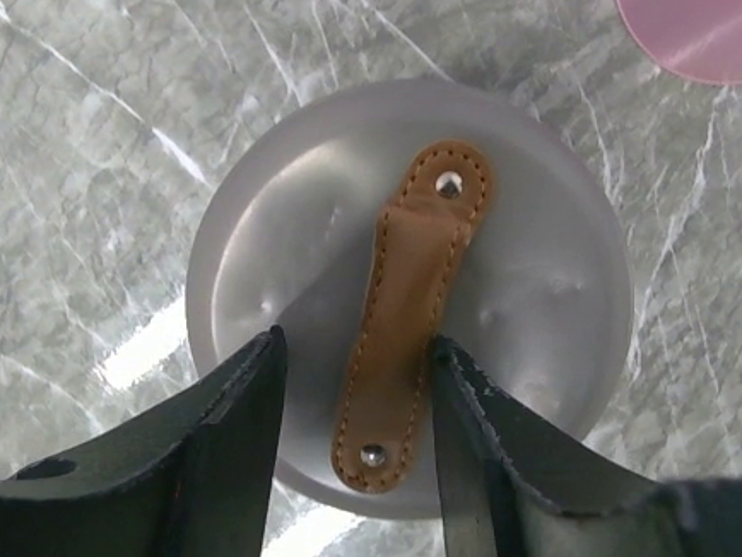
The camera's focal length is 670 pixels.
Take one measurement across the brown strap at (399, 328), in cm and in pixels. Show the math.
True size: about 8.2 cm
Endpoints: (352, 487), (455, 140)
Size in pixels = sqrt((455 - 352)^2 + (487 - 140)^2) = 362 px
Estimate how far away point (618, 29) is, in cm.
30.4
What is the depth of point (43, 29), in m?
0.297
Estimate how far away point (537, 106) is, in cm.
30.7
